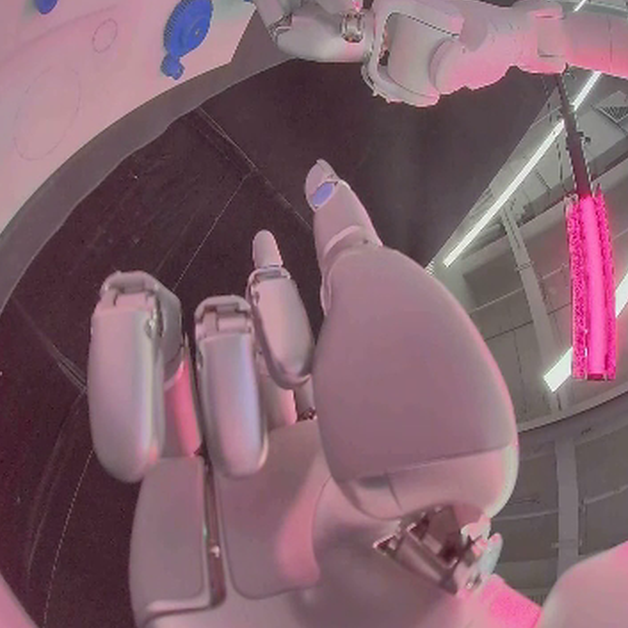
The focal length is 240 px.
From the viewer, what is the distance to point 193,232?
76.1cm

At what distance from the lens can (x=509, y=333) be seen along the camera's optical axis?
7.082 feet

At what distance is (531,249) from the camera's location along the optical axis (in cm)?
204.6

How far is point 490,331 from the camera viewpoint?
2.28 meters

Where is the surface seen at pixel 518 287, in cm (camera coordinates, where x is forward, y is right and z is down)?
(206.0, 227.3, -17.0)

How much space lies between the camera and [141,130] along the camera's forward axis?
0.23m

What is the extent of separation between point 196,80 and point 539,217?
3.44m

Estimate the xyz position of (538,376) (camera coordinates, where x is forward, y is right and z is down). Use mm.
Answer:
(1836, 2341, 625)

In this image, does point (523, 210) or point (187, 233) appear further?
point (523, 210)

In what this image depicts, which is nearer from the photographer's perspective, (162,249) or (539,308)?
(162,249)

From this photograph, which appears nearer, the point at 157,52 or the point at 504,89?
the point at 157,52

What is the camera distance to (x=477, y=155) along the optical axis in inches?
38.39

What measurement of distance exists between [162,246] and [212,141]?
1.104 feet

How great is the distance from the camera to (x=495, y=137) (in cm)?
91.0

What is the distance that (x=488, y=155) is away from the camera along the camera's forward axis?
97.2cm

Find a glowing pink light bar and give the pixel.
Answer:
[591,285]

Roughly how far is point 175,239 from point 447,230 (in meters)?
1.39

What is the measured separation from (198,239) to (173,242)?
89mm
